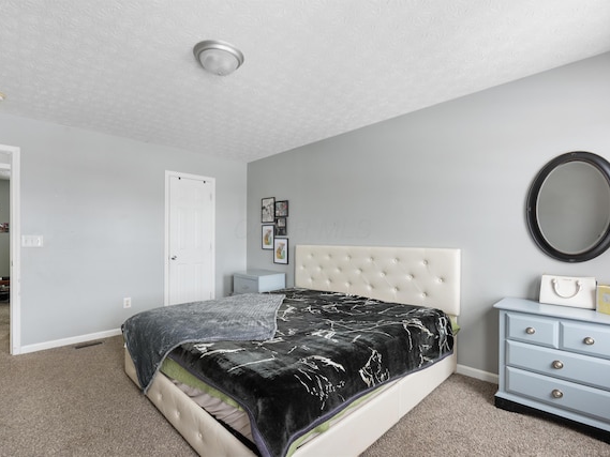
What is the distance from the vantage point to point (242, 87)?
2501 mm

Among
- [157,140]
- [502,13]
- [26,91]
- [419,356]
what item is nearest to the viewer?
[502,13]

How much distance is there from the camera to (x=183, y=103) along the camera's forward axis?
280cm

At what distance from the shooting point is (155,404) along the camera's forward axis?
6.89 feet

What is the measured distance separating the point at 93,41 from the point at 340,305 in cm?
264

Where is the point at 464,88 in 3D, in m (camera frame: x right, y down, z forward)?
(1.32, -1.16, 2.58)

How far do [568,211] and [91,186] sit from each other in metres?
4.57

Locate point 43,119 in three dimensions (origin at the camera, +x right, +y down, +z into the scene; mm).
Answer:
(-2708, -1132, 3187)

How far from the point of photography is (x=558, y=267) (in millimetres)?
2288

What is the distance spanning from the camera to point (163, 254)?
13.4ft

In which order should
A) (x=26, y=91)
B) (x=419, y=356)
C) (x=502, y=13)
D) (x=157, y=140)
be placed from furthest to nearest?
(x=157, y=140) > (x=26, y=91) > (x=419, y=356) > (x=502, y=13)

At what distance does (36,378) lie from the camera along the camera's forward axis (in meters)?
2.58

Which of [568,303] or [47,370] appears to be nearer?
[568,303]

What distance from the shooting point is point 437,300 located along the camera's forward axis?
2.75m

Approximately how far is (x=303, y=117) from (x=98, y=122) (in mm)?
2181

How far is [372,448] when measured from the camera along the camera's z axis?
5.75ft

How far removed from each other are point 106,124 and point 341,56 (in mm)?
2684

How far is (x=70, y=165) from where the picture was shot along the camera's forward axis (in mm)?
3411

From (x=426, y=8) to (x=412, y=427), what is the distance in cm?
245

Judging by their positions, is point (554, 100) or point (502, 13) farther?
point (554, 100)

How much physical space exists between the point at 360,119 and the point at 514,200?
1600mm

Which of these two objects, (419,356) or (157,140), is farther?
(157,140)

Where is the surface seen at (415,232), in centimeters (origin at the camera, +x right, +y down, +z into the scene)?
(107, 4, 303)
